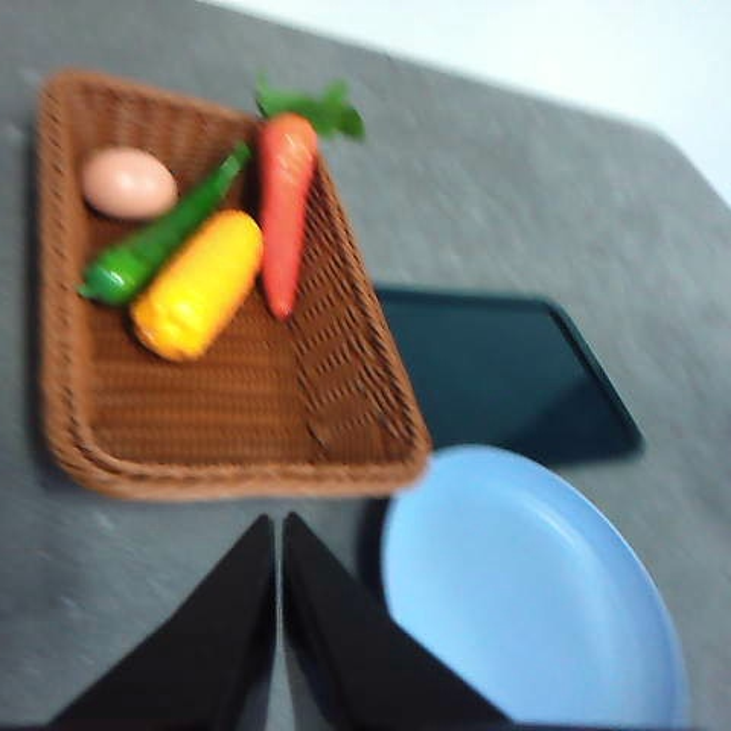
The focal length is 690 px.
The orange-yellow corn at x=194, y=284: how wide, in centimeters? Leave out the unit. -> 5
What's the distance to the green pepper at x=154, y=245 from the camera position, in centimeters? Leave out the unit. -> 41
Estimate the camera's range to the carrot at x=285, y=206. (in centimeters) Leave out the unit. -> 46
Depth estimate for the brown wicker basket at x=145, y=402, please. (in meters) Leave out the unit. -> 0.38
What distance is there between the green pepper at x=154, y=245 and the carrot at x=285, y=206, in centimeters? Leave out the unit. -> 10
